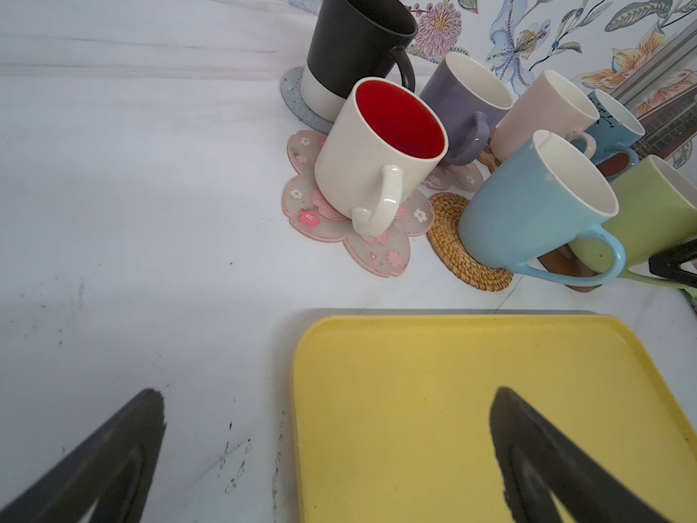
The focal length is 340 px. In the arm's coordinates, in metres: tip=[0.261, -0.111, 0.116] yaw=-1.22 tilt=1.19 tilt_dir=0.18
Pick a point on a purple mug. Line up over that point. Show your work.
Purple mug: pixel (468, 96)
Spot straight below the gripper: (241, 459)
Offset right in the picture ≈ 0.163 m
Offset up in the picture ≈ 0.273 m
Picture right, in the arm's axes = (cos(yaw), sin(yaw)) = (cos(-1.22), sin(-1.22)) = (0.344, -0.939)
Picture up, in the arm's axes = (-sin(yaw), cos(yaw)) = (0.939, 0.344)
Move = offset right · picture right + offset up · picture up = 0.163 · (0.344, -0.939) + 0.273 · (0.939, 0.344) = (0.312, -0.059) m
New position = tip + move = (0.261, -0.111) + (0.312, -0.059) = (0.573, -0.170) m
Length of the move = √(0.312² + (-0.059)²) = 0.318 m
Lined up to begin with (within 0.02 m)? 0.318 ≥ 0.02, so no
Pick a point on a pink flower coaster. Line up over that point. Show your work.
Pink flower coaster: pixel (317, 220)
Spot straight below the gripper: (241, 459)
Offset right in the picture ≈ 0.039 m
Offset up in the picture ≈ 0.154 m
Picture right, in the arm's axes = (cos(yaw), sin(yaw)) = (cos(-1.22), sin(-1.22)) = (0.344, -0.939)
Picture up, in the arm's axes = (-sin(yaw), cos(yaw)) = (0.939, 0.344)
Move = offset right · picture right + offset up · picture up = 0.039 · (0.344, -0.939) + 0.154 · (0.939, 0.344) = (0.158, 0.016) m
New position = tip + move = (0.261, -0.111) + (0.158, 0.016) = (0.419, -0.095) m
Length of the move = √(0.158² + 0.016²) = 0.159 m
Lined up to begin with (within 0.02 m)? 0.159 ≥ 0.02, so no
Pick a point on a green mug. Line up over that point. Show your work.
Green mug: pixel (665, 215)
Spot straight below the gripper: (241, 459)
Offset right in the picture ≈ 0.331 m
Offset up in the picture ≈ 0.168 m
Picture right, in the arm's axes = (cos(yaw), sin(yaw)) = (cos(-1.22), sin(-1.22)) = (0.344, -0.939)
Picture up, in the arm's axes = (-sin(yaw), cos(yaw)) = (0.939, 0.344)
Move = offset right · picture right + offset up · picture up = 0.331 · (0.344, -0.939) + 0.168 · (0.939, 0.344) = (0.272, -0.253) m
New position = tip + move = (0.261, -0.111) + (0.272, -0.253) = (0.533, -0.364) m
Length of the move = √(0.272² + (-0.253)²) = 0.371 m
Lined up to begin with (within 0.02 m)? 0.371 ≥ 0.02, so no
